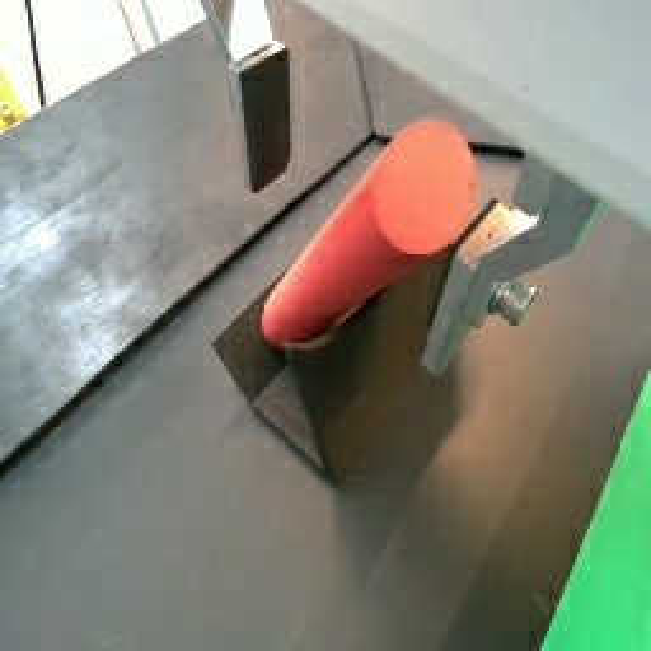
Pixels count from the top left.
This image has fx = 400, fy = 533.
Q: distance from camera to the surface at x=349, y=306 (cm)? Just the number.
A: 19.0
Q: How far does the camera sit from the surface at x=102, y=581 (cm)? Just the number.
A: 21.9
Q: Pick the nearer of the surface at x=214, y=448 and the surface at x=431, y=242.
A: surface at x=431, y=242
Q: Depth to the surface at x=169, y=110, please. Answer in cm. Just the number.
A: 41.6
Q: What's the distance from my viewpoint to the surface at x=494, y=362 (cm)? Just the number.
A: 23.0
